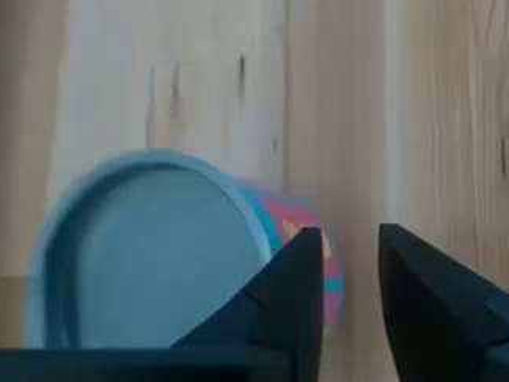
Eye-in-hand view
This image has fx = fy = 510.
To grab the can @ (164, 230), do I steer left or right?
left

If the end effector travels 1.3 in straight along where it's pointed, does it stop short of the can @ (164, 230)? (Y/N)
N

